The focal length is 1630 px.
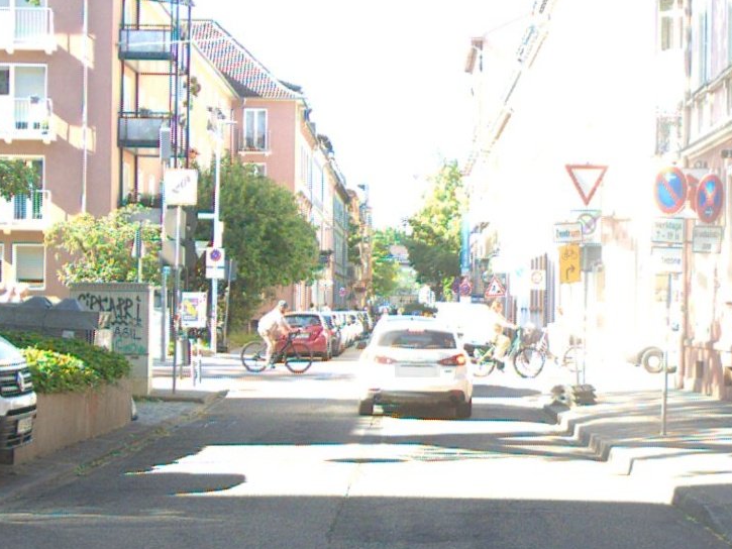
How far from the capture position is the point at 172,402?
93.4 feet

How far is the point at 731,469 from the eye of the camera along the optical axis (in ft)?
50.4

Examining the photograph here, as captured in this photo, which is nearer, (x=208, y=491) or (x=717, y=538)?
(x=717, y=538)

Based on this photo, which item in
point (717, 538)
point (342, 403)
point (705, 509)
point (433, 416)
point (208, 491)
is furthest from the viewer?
point (342, 403)

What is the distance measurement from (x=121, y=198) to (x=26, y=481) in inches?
1571

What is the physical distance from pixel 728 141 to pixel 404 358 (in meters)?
6.60

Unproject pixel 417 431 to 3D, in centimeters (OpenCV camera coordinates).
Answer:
(71, 207, 2255)

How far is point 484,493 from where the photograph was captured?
14779mm

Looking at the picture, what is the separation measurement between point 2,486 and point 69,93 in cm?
3996

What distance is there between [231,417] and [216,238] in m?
27.4

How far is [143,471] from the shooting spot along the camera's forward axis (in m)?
17.0

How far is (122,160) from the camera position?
54981 millimetres

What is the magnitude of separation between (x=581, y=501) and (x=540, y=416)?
12.5m

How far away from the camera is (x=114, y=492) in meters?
14.8

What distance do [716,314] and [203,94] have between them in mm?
51974

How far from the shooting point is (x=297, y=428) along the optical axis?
23.2 meters

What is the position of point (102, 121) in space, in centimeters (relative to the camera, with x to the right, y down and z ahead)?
(-858, -475, 5363)

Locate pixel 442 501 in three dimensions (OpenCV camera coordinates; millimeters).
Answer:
(666, 1881, 14120)

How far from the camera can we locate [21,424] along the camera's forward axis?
1486 cm

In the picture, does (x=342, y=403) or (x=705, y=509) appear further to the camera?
(x=342, y=403)

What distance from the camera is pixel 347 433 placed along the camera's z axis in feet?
72.5

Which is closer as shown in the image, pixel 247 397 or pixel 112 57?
pixel 247 397

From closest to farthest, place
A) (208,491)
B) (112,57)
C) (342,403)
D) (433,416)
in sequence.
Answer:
(208,491) → (433,416) → (342,403) → (112,57)
